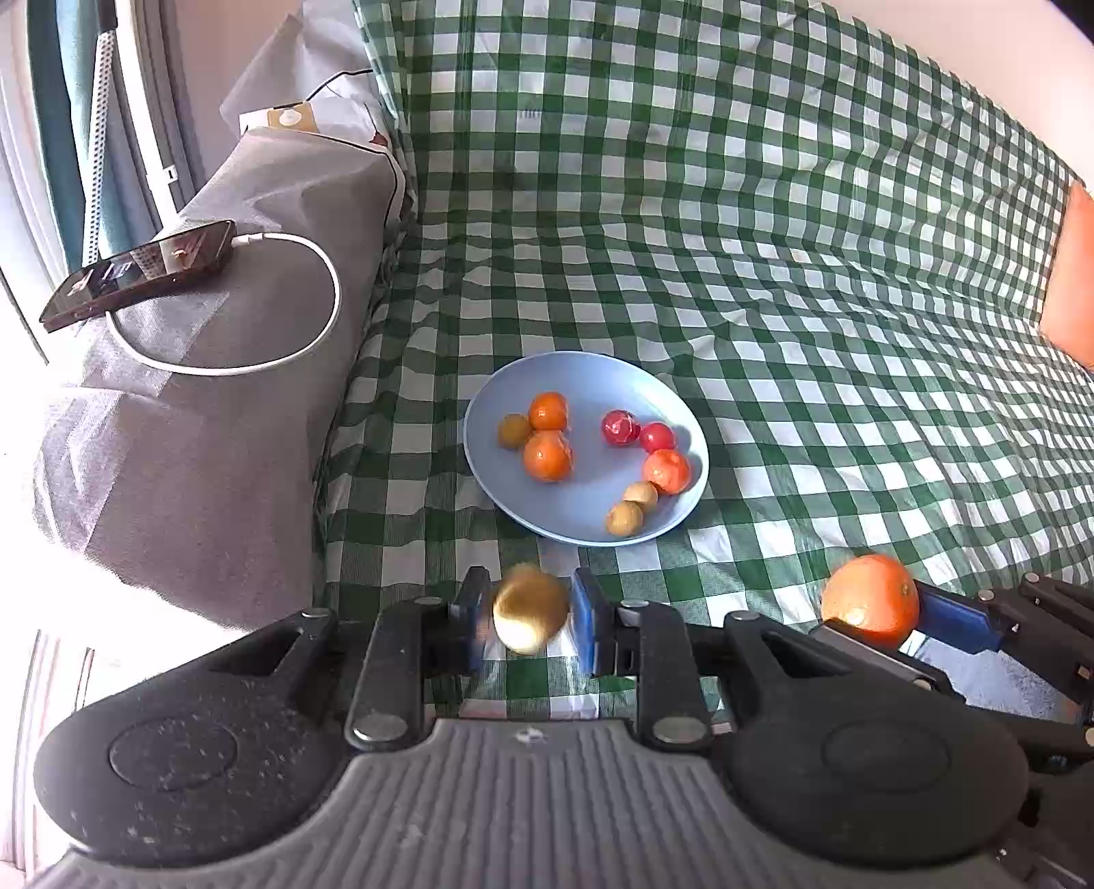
(1) In terms of the image's left and right, which way does the pale blue bowl seen at (567, 511) go to reach the dark phone? Answer in JSON.
Solution: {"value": "left"}
(2) Does the pale blue bowl seen at (567, 511) measure more than 37 centimetres in width? Answer in JSON.
Solution: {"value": false}
(3) With the smaller pale yellow fruit seen at (624, 517) as the goal, is the required motion of the dark phone to the left or to the right in the image? Answer in JSON.
Solution: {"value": "right"}
(4) With the pale blue bowl seen at (567, 511) as the fixed target, is the dark phone moved down or up in the image? Answer in JSON.
Solution: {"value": "down"}
